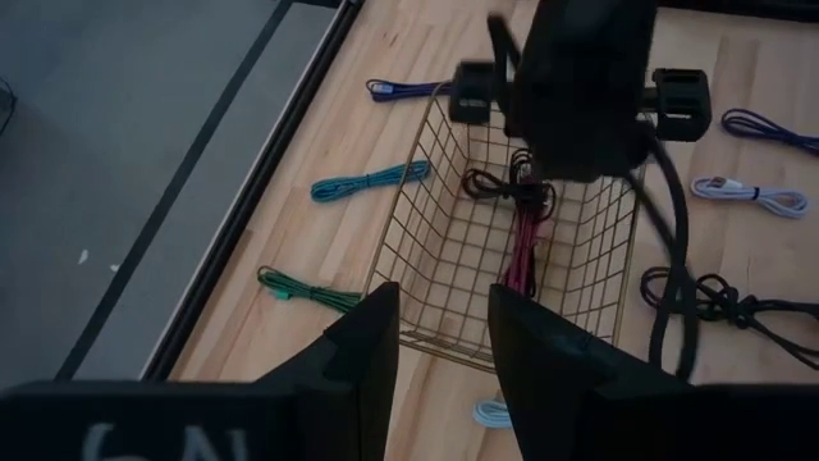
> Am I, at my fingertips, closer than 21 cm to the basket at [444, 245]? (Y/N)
N
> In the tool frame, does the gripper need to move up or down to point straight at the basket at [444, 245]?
down
